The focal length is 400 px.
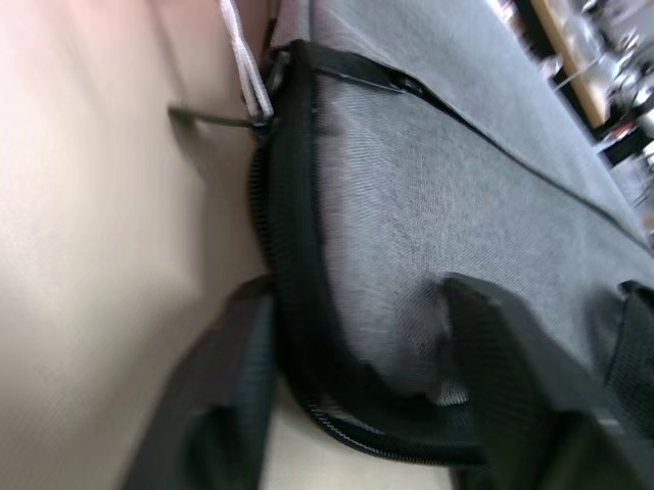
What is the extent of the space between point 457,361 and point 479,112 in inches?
3.51

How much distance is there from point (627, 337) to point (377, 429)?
9.7 cm

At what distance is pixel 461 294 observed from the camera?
0.09 meters

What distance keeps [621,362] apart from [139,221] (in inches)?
5.80

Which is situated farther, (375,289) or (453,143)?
(453,143)

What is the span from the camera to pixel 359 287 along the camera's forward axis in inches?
3.32

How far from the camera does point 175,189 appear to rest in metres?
0.10

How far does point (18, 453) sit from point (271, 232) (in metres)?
0.06

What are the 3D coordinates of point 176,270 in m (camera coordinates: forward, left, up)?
(0.096, 0.036, -0.006)

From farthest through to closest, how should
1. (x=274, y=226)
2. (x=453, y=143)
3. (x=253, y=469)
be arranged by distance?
1. (x=453, y=143)
2. (x=274, y=226)
3. (x=253, y=469)

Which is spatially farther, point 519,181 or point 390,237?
point 519,181

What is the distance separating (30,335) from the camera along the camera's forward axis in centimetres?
7.3

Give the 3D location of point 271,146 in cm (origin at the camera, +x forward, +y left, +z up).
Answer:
(9.4, 1.3, 2.3)

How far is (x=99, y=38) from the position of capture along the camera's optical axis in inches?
4.17

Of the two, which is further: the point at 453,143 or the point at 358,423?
the point at 453,143

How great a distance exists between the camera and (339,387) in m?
0.08

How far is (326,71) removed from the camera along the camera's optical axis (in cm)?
9.8

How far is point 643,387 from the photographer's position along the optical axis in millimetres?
121

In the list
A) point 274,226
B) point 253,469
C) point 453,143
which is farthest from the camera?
point 453,143

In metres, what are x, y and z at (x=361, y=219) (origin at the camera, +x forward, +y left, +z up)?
(0.091, -0.008, 0.006)

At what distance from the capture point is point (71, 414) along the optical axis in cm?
7.3

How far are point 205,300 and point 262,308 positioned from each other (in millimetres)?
27

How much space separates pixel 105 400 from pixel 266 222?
1.88 inches
